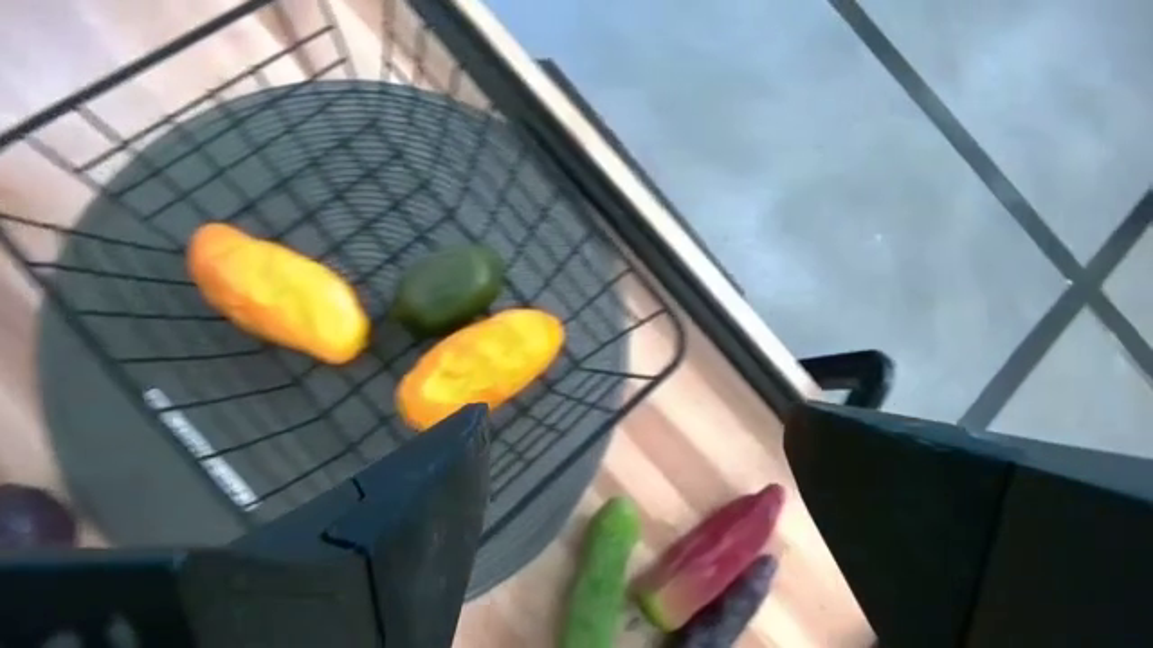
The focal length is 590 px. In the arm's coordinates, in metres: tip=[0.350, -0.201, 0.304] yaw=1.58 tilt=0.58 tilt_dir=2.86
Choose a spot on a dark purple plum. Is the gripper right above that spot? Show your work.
Dark purple plum: pixel (38, 522)
Spot straight below the gripper: (521, 435)
Gap right in the picture ≈ -0.259 m
Gap up in the picture ≈ -0.049 m
Picture right, in the arm's axes = (cos(yaw), sin(yaw)) = (cos(1.58), sin(1.58)) = (-0.009, 1.000)
Picture up, in the arm's axes = (-sin(yaw), cos(yaw)) = (-1.000, -0.009)
Move = gap right * picture right + gap up * picture up = -0.259 * (-0.009, 1.000) + (-0.049) * (-1.000, -0.009) = (0.051, -0.259) m
Goal = tip + move = (0.350, -0.201) + (0.051, -0.259) = (0.401, -0.460) m
Length of the move = sqrt(0.051^2 + (-0.259)^2) = 0.264 m
Lined up (within 0.02 m)? 0.264 >= 0.02, so no
